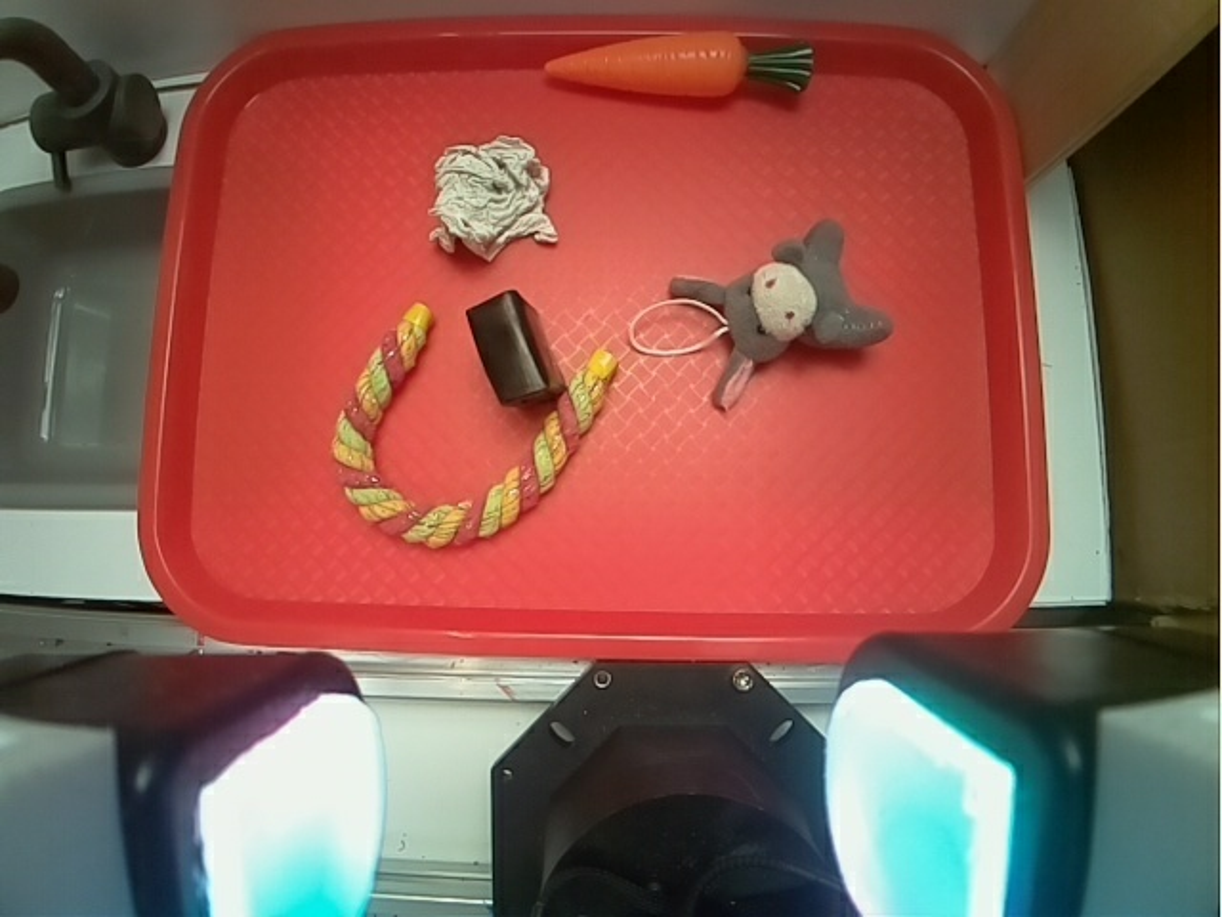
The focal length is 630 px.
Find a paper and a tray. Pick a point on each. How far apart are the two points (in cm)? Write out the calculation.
Paper: pixel (493, 193), depth ~ 28.0 cm
Tray: pixel (841, 554), depth ~ 28.2 cm
Gap in the image plane ~ 22.5 cm
Depth gap = 28.2 - 28.0 = 0.2 cm
Distance = sqrt(gap in the image plane**2 + depth gap**2) = sqrt(22.5**2 + 0.2**2) = 22.5 cm
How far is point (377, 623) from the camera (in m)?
0.274
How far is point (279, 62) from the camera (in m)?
0.307
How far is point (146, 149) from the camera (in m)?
0.308
